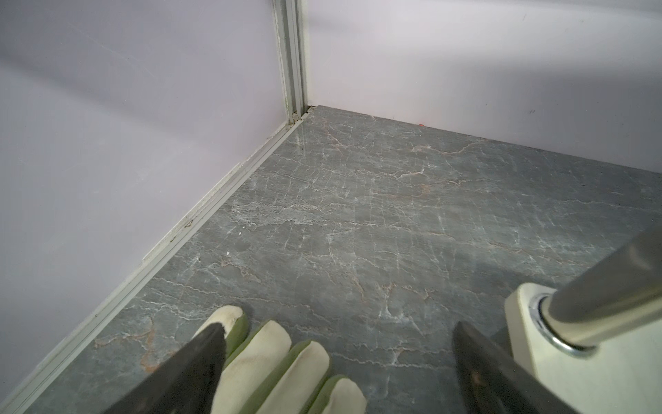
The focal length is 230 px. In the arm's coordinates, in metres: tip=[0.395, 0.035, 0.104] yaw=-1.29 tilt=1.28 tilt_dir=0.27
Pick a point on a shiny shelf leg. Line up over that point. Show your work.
Shiny shelf leg: at (609, 287)
Where the gripper would land: (331, 382)
Error right in the picture ≈ 0.114 m
Error up in the picture ≈ 0.013 m
Picture right, in the arm's axes = (cos(yaw), sin(yaw)) = (cos(-1.29), sin(-1.29)) = (0.277, -0.961)
Picture up, in the arm's axes = (-sin(yaw), cos(yaw)) = (0.961, 0.277)
Move = error right · picture right + error up · picture up = 0.114 · (0.277, -0.961) + 0.013 · (0.961, 0.277) = (0.044, -0.106) m
Goal = tip + move = (0.395, 0.035) + (0.044, -0.106) = (0.439, -0.071) m
Length of the move = √(0.044² + (-0.106)²) = 0.115 m
Lined up before moving (within 0.02 m)? 0.115 ≥ 0.02, so no
